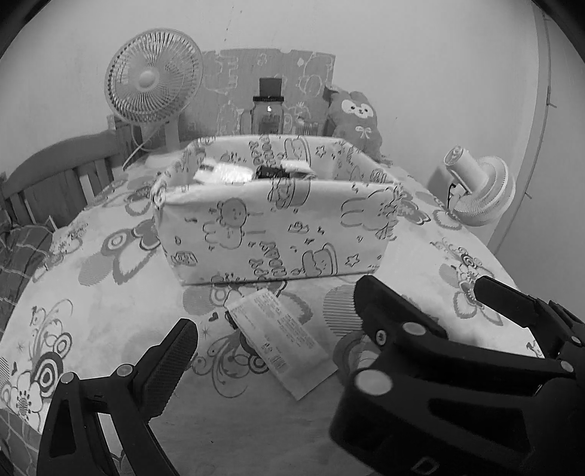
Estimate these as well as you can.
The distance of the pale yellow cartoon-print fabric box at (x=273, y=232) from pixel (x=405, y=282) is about 14.8 cm.
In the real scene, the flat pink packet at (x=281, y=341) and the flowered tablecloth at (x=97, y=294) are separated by 19.9 cm, point to point.
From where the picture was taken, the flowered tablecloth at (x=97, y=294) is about 17.9 cm away.
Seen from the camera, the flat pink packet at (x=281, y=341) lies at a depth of 15.6 cm.
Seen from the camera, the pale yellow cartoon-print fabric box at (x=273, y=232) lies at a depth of 17.7 cm.
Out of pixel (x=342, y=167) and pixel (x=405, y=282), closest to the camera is pixel (x=405, y=282).
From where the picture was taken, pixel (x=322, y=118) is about 63.0 cm away.
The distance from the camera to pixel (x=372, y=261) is 21.4 cm.
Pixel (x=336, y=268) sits 21.2 cm from the camera.
